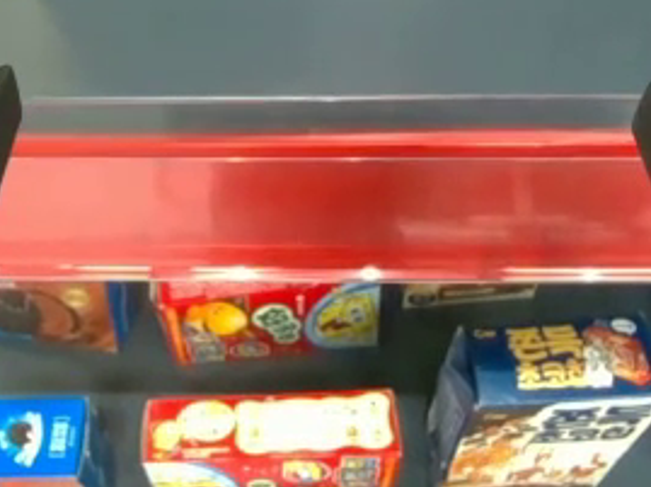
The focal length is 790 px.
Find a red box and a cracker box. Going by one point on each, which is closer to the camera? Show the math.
Red box: at (228, 321), depth ≈ 52.0 cm
Cracker box: at (294, 449), depth ≈ 43.8 cm
Depths: 43.8 < 52.0
Closer: cracker box
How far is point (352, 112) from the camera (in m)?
0.191
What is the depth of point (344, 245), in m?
0.200
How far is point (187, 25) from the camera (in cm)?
20.6
